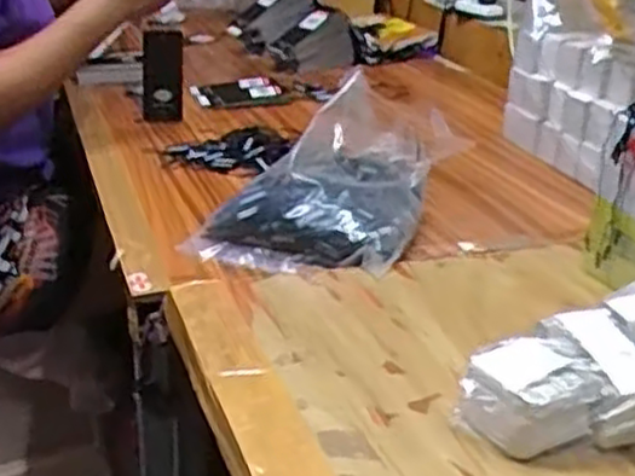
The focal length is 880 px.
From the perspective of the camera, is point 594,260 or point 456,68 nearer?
point 594,260

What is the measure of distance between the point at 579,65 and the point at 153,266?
0.490 metres

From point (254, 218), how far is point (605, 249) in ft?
0.918

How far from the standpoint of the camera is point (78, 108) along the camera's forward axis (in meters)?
1.085

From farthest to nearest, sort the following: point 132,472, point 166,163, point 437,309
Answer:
point 132,472 > point 166,163 > point 437,309

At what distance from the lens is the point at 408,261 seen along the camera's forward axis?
74.0 cm

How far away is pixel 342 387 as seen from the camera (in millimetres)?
553

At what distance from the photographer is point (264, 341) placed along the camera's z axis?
596 millimetres

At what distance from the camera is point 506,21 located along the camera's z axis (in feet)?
4.431

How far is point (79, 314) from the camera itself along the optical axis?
1.055 m

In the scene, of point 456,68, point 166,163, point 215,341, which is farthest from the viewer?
point 456,68

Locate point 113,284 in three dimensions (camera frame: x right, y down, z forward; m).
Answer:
(-0.241, 0.055, 1.025)

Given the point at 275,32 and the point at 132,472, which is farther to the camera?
the point at 275,32

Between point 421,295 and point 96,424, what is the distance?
65.1 centimetres

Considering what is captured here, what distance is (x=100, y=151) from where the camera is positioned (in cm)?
95.5

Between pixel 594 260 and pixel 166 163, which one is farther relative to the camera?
pixel 166 163

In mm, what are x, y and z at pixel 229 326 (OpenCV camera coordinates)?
(-61, 61, 602)

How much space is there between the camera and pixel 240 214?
73.3cm

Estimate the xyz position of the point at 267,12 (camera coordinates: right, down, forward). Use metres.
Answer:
(-0.084, -0.384, 1.492)

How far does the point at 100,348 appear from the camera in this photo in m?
1.093

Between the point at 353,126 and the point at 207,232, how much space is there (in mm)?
220

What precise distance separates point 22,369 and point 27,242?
0.609 feet

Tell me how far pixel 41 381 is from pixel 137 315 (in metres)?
0.498
